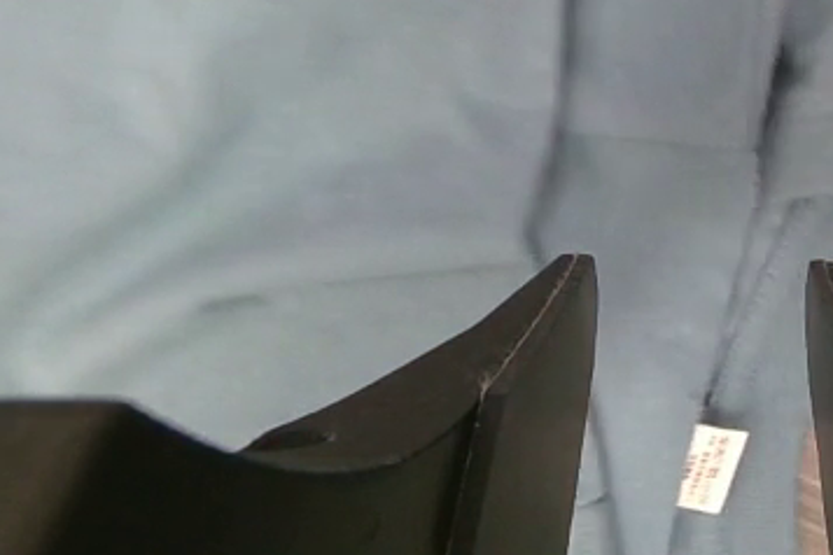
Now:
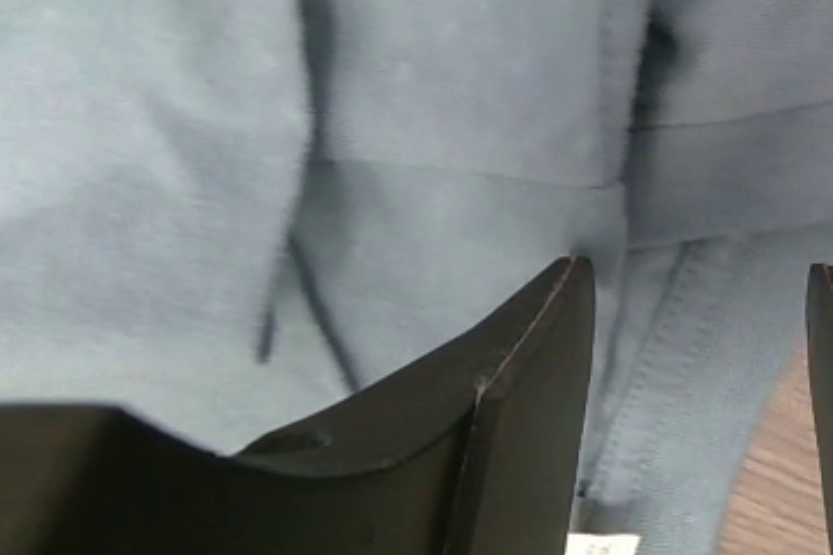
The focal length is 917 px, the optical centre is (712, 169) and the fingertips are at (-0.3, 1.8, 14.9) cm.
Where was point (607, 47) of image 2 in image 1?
[752, 64]
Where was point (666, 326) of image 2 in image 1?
[775, 267]
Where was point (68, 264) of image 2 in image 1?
[392, 190]
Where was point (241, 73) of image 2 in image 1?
[518, 71]
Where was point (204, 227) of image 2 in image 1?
[486, 167]
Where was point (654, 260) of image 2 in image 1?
[771, 214]
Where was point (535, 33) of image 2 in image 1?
[705, 54]
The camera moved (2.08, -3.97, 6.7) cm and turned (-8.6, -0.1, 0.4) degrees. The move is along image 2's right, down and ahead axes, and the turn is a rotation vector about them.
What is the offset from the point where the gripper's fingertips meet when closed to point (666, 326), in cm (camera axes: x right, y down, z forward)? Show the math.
Match in image 1: (775, 267)
Lens distortion: small
Corrected for the turn = (775, 267) rotated by (8.6, 0.1, -0.4) degrees = (777, 129)
Parallax in y = 129 - 326 = -197 px
Pixels from centre = 129 - 169 = -40 px
Depth = (focal length × move down - pixels from centre × move ahead) / parallax = (917 × (-3.97) - (-40) × 6.7) / (-197) = (-3640.49 - (-268)) / (-197) = -3372.49 / (-197) = 17.1 cm
Right of the camera = (x - centre x) × depth / focal length = (666 - 712) × 17.1 / 917 = -0.9 cm
Down from the camera = (y - centre y) × depth / focal length = (326 - 169) × 17.1 / 917 = 2.9 cm
From the fingertips = (right, down, depth) - fingertips = (-0.9, 2.9, 17.1) - (-0.3, 1.8, 14.9) = (-0.6, 1.1, 2.2) cm
Between the fingers? no
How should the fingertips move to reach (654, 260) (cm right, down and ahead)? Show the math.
Match in image 1: (771, 214)
Lens distortion: small
Corrected for the turn = (771, 214) rotated by (8.6, 0.1, -0.4) degrees = (773, 76)
Parallax in y = 76 - 260 = -184 px
Pixels from centre = 76 - 169 = -93 px
Depth = (focal length × move down - pixels from centre × move ahead) / parallax = (917 × (-3.97) - (-93) × 6.7) / (-184) = (-3640.49 - (-623.1)) / (-184) = -3017.39 / (-184) = 16.4 cm
Right of the camera = (x - centre x) × depth / focal length = (654 - 712) × 16.4 / 917 = -1.0 cm
Down from the camera = (y - centre y) × depth / focal length = (260 - 169) × 16.4 / 917 = 1.6 cm
From the fingertips = (right, down, depth) - fingertips = (-1.0, 1.6, 16.4) - (-0.3, 1.8, 14.9) = (-0.7, -0.2, 1.5) cm
Between the fingers? maybe
